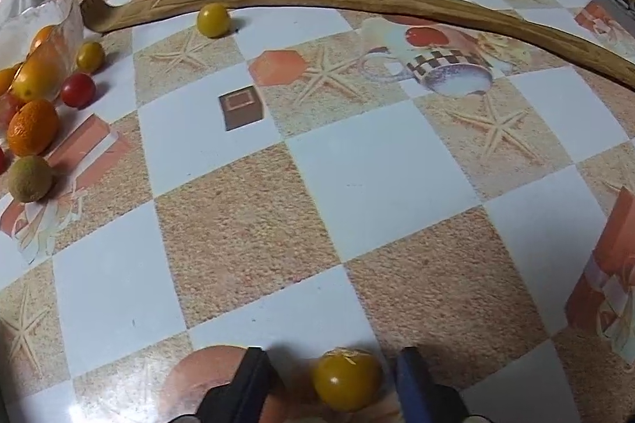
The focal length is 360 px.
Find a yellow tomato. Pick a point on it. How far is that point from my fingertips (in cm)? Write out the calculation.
Where the fingertips would meet: at (330, 357), depth ≈ 13.1 cm
Yellow tomato: at (346, 380), depth ≈ 10.7 cm
Ahead = object depth - fingertip depth = 10.7 - 13.1 = -2.4 cm
Right of the fingertips ≈ 0.5 cm
Down from the fingertips ≈ 0.1 cm
Distance = sqrt(ahead^2 + right^2 + down^2) = sqrt((-2.4)^2 + 0.5^2 + 0.1^2) = 2.5 cm
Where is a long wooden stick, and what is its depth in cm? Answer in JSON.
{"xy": [386, 2], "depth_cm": 17.7}
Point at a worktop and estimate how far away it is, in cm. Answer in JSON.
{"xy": [375, 180], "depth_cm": 14.8}
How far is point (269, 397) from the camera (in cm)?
12.4
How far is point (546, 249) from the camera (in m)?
0.137
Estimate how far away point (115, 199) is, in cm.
15.0
